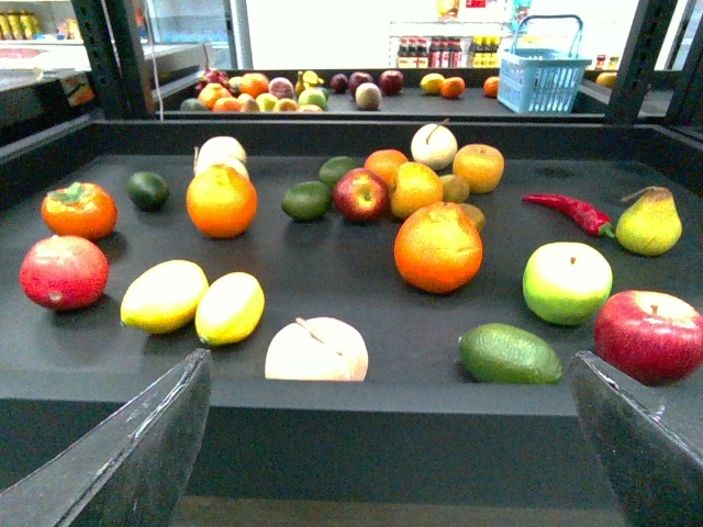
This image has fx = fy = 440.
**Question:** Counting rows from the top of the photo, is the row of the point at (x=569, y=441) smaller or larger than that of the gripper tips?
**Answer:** Larger.

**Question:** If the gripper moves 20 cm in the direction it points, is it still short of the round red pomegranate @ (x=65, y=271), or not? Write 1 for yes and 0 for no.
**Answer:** 1

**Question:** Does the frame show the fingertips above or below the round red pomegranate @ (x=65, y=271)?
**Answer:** Below.

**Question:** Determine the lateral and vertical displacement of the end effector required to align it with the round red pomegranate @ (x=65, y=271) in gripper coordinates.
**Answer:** Left: 29 cm, down: 15 cm.

